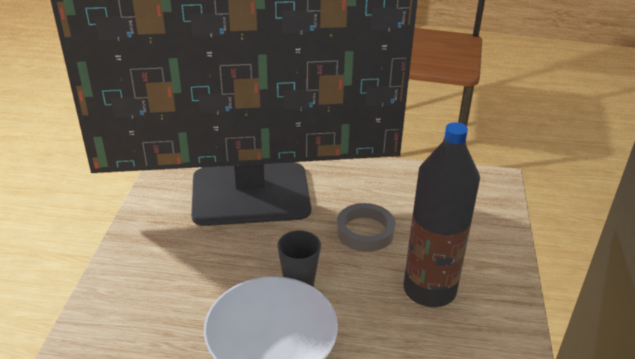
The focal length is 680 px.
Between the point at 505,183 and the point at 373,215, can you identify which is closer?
the point at 373,215

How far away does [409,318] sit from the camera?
106.8cm

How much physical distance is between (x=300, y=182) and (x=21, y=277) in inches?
58.90

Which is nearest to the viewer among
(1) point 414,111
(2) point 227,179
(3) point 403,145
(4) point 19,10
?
(2) point 227,179

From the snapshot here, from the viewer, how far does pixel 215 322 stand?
1.014 metres

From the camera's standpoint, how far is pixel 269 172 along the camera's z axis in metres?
1.345

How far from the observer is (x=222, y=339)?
3.303 feet

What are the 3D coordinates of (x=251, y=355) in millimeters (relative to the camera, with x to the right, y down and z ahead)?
(-96, 258, 1001)

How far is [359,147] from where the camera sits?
1.262m

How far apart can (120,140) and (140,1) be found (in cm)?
26.1

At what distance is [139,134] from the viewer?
1.191 m

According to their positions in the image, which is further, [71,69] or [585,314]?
[585,314]

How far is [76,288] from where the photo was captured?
3.630 ft

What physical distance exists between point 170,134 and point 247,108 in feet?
0.473

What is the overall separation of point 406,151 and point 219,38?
6.592 feet

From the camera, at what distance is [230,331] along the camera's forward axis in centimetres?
102.6

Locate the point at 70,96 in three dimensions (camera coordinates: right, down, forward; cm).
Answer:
(-120.7, -40.5, 334.8)
